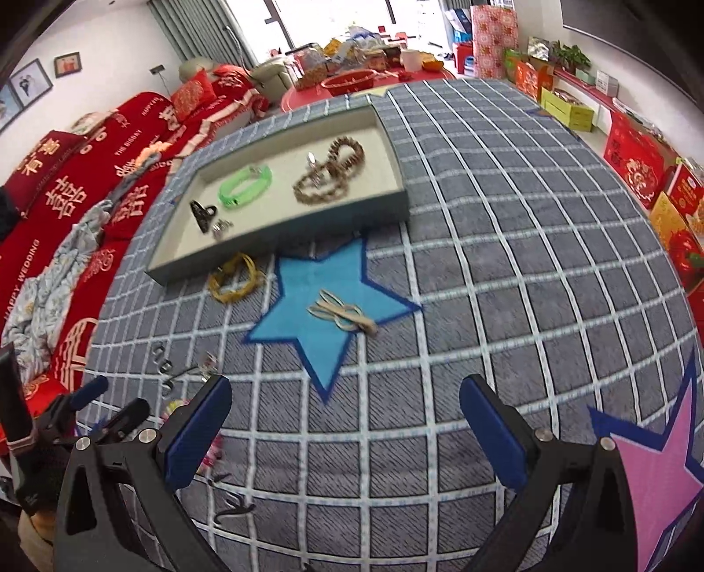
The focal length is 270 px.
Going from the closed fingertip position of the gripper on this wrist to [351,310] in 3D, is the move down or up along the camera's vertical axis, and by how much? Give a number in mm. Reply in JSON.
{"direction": "up", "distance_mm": 30}

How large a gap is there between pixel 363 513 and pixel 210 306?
216 mm

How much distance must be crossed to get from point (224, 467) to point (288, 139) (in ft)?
1.282

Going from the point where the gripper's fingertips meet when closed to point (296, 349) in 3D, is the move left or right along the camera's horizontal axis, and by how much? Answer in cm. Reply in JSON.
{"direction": "left", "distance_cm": 3.5}

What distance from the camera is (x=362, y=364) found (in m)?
0.170

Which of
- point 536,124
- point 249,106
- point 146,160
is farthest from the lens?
point 249,106

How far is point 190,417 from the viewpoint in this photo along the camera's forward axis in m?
0.073

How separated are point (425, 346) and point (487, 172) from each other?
190mm

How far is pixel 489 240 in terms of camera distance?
0.185 m

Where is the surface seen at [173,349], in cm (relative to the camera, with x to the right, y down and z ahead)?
(-16.8, 4.8, 22.5)

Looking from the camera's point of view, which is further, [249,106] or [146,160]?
[249,106]

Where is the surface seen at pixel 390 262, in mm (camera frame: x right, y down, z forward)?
(34, -29, 201)

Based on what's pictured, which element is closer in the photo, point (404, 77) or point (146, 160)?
point (404, 77)

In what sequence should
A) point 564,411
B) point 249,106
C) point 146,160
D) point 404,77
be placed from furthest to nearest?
point 249,106
point 146,160
point 404,77
point 564,411

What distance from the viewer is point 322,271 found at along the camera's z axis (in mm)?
215

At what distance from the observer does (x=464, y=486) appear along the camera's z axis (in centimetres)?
11.4

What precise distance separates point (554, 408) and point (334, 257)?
0.196 m

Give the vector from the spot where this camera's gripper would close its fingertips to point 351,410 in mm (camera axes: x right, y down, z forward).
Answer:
(3, 31, 27)

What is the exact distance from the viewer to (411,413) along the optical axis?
0.146 metres

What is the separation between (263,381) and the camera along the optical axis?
0.602ft

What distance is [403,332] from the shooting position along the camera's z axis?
0.567 ft

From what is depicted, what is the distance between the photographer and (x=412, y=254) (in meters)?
0.198

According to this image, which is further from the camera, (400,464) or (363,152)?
(363,152)

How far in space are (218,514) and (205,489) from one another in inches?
0.88

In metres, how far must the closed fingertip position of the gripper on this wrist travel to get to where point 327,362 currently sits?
0.050

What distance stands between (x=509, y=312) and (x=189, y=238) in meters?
0.358

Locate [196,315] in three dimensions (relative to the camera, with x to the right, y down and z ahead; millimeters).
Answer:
(-144, 14, 236)
